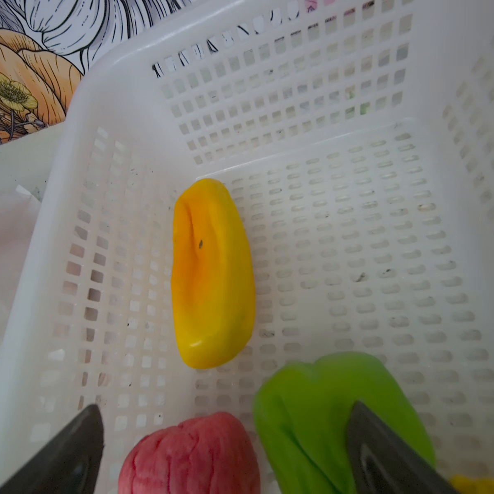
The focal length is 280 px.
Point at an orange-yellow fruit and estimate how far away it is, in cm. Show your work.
Location: (213, 274)
Opposite edges: (204, 179), (219, 365)
Apparent span = √((219 − 204)² + (365 − 179)²) = 187 px
Real span ≈ 11.4 cm
Depth = focal length × real span / apparent span = 280 × 11.4 / 187 = 17.1 cm
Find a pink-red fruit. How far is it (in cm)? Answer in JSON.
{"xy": [192, 457], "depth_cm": 11.9}
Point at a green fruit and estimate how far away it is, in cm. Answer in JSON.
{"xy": [307, 406], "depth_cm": 11.1}
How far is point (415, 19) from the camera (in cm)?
15.9
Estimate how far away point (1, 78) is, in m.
0.385
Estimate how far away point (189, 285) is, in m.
0.165
